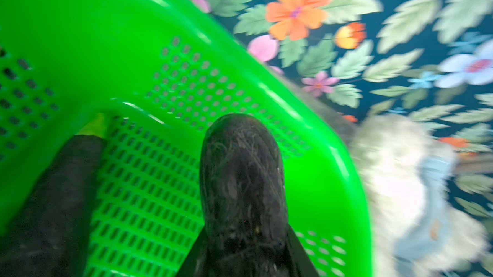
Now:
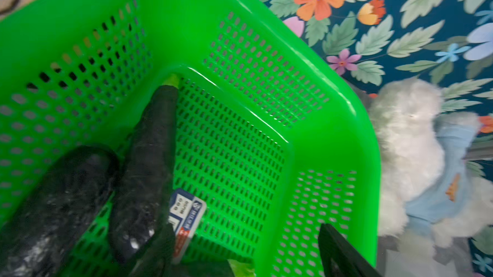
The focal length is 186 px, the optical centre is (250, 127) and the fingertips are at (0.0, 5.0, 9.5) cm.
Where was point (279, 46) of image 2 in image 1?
[246, 84]
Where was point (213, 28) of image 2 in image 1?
[154, 55]
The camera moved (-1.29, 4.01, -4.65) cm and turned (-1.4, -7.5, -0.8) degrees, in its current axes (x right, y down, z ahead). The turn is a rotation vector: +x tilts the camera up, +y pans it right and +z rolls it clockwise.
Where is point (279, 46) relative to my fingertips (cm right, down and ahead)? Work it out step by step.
Same point in image 1: (246, 84)
Lens distortion: small, but non-square pixels can throw off triangulation
Depth by eye ≈ 17.2 cm
Right of the camera ≈ 2.7 cm
Down from the camera ≈ -7.1 cm
Offset = (right, down, depth) - fingertips = (2.7, -7.1, 17.2) - (0.0, 5.0, 9.5) = (2.7, -12.1, 7.7) cm
If I closed now, would that point be between the fingertips? no
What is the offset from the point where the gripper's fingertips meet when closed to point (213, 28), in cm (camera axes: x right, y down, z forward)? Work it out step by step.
Same point in image 1: (154, 55)
Lens distortion: small
With the camera's turn undone = (154, 55) rotated by (1.4, 7.5, 0.8) degrees = (183, 53)
Disparity in x = 183 - 213 = -30 px
Pixels from centre = 183 - 250 = -67 px
Depth = (focal length × move right - pixels from centre × move ahead) / disparity = (186 × (-1.29) - (-67) × (-4.65)) / (-30) = (-239.94 - 311.55) / (-30) = -551.49 / (-30) = 18.4 cm
Right of the camera ≈ -3.7 cm
Down from the camera ≈ -9.3 cm
Offset = (right, down, depth) - fingertips = (-3.7, -9.3, 18.4) - (0.0, 5.0, 9.5) = (-3.7, -14.3, 8.9) cm
If I closed now, would that point be between the fingertips? no
